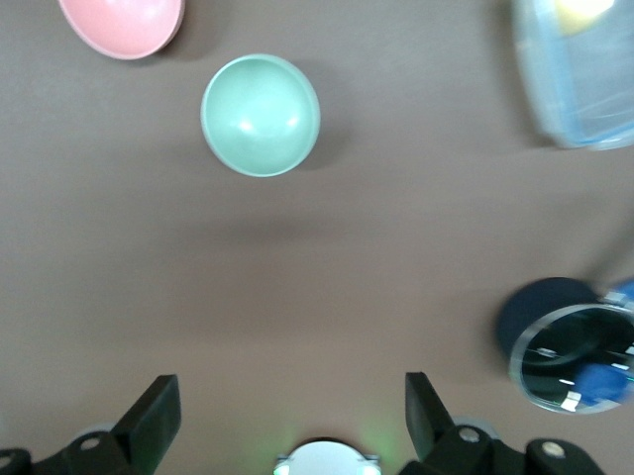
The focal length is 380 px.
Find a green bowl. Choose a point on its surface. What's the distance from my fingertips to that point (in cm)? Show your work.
Where the fingertips would meet: at (294, 378), depth ≈ 16.4 cm
Green bowl: at (261, 104), depth ≈ 47.8 cm
Forward = object depth - fingertip depth = 47.8 - 16.4 = 31.4 cm
Right of the fingertips ≈ -6.2 cm
Down from the fingertips ≈ -22.8 cm
Distance = √(forward² + right² + down²) = √(31.4² + (-6.2)² + (-22.8)²) = 39.3 cm
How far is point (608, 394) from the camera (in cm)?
46.1
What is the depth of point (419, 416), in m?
0.13
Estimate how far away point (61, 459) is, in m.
0.10
